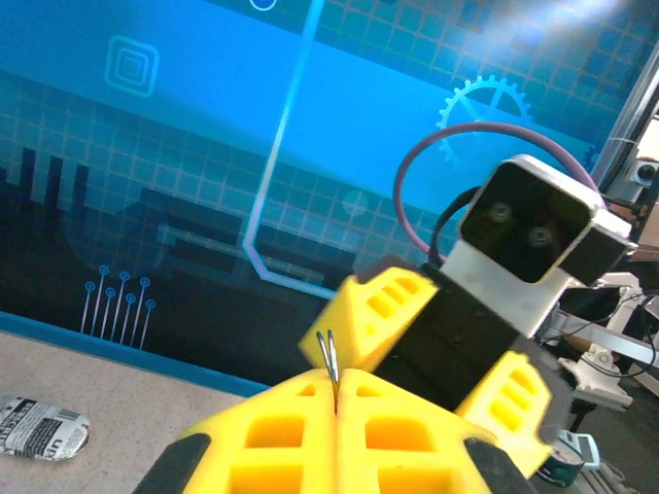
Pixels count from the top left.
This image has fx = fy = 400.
Say the depth of the point at (233,37). approx. 0.597 meters
What depth does the camera see the point at (434,178) at? approx. 0.663 meters
From where this photo was taken, how far away is the point at (567,112)? approx. 0.636 meters
How big is the depth gap between the point at (169,393) and the point at (413,403)? approx. 0.581 meters
Estimate depth: the point at (554,68). approx. 0.617 meters
Estimate depth: the point at (187,73). approx. 0.611 meters
Measure the straight-line distance from the point at (413,403) to the point at (554,68). approx. 0.708 meters
